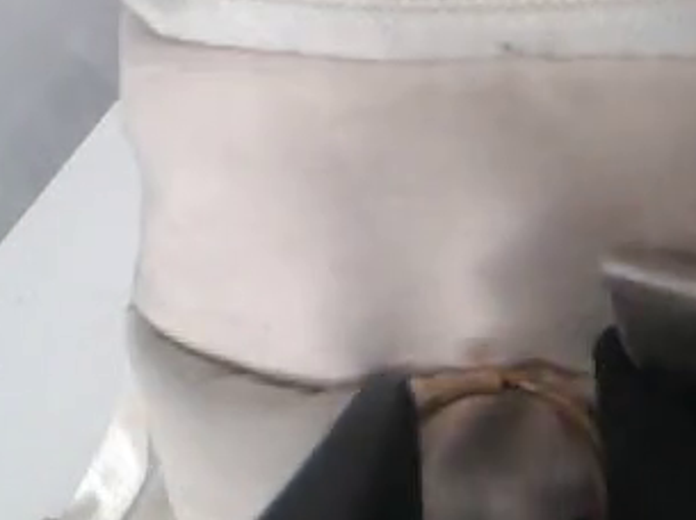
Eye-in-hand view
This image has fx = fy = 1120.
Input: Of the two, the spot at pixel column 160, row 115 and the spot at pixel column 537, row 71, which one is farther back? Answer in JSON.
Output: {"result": "spot at pixel column 160, row 115"}
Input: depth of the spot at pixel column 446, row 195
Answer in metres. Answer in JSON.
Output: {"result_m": 0.118}
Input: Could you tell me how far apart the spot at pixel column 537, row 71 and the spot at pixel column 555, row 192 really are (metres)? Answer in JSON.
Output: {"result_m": 0.013}
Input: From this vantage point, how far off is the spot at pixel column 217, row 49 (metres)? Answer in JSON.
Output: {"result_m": 0.126}
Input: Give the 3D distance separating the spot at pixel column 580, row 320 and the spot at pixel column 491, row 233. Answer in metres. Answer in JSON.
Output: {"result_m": 0.013}
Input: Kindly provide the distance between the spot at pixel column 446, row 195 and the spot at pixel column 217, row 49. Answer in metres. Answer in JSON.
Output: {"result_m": 0.031}
